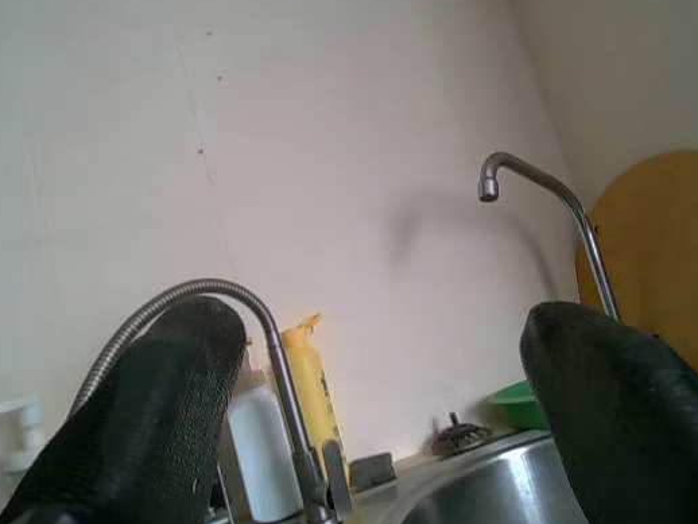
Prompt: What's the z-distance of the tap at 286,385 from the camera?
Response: Approximately 526 mm.

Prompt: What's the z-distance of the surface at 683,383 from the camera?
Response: Approximately 65 mm.

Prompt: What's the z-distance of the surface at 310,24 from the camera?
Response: Approximately 801 mm.

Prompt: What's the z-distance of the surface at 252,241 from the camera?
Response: Approximately 672 mm.

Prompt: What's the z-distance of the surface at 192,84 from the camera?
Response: Approximately 718 mm.

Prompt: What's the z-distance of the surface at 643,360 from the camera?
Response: Approximately 70 mm.

